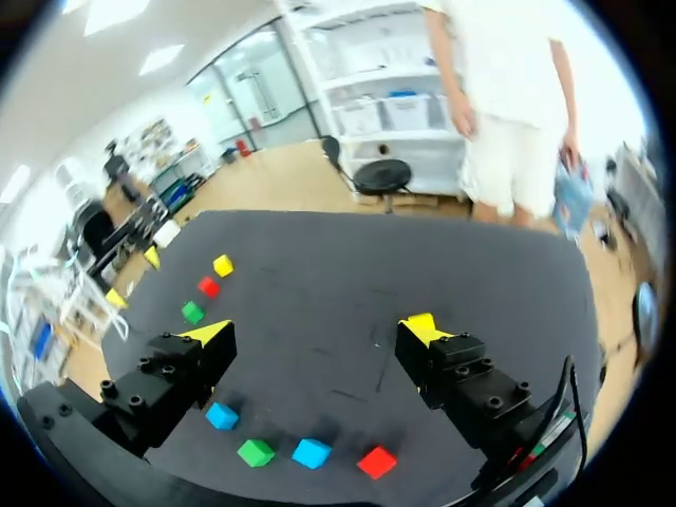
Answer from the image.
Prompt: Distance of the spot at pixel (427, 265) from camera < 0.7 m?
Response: Yep

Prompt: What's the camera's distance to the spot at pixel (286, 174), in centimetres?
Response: It's about 271.3 cm away.

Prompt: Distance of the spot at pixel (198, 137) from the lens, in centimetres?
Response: It's roughly 398.6 cm from the lens.

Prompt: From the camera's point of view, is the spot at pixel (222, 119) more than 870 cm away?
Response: Nope

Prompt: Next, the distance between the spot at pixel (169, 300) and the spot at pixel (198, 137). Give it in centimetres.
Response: I get 495.4 cm.

